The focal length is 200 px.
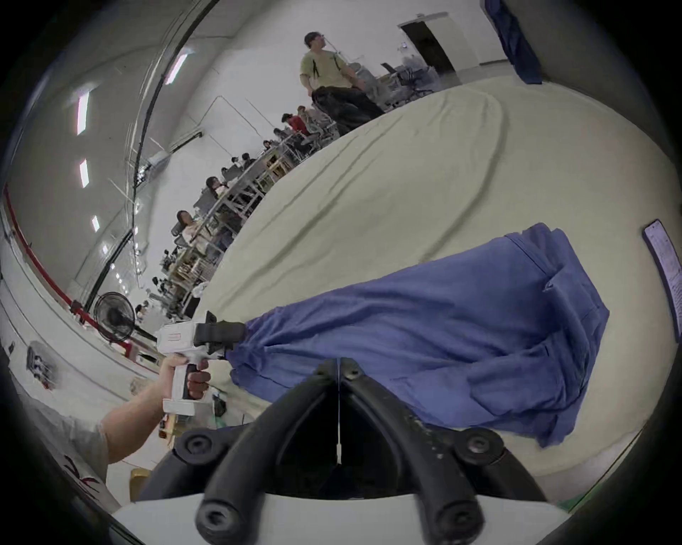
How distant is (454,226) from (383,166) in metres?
0.328

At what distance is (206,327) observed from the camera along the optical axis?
291mm

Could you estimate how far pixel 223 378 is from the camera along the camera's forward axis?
1.292ft

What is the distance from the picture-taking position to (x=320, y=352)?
26.3 centimetres

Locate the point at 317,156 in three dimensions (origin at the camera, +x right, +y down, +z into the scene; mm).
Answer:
(-154, -749, 1155)

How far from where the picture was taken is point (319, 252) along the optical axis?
0.430 m

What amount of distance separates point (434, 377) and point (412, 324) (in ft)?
0.208

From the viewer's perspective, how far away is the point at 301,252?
0.480 metres

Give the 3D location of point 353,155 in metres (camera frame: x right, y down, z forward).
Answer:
(0.049, -0.453, 0.696)

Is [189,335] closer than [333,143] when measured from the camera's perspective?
Yes

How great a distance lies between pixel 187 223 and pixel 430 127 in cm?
302.5

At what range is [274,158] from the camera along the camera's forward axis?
4710 mm

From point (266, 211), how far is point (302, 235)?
0.625 metres

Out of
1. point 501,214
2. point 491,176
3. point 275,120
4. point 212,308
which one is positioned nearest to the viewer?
point 501,214

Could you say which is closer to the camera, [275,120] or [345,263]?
[345,263]

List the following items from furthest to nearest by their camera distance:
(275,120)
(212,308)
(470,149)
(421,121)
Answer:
(275,120) > (212,308) > (421,121) > (470,149)

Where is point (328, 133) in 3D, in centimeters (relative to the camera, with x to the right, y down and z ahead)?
(-32.0, -343.9, 421.6)

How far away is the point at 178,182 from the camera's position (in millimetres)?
7761

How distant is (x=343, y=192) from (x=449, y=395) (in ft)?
1.732

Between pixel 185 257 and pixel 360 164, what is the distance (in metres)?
3.962

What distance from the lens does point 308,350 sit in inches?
10.97

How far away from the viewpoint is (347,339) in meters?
0.250

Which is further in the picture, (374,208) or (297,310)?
(374,208)
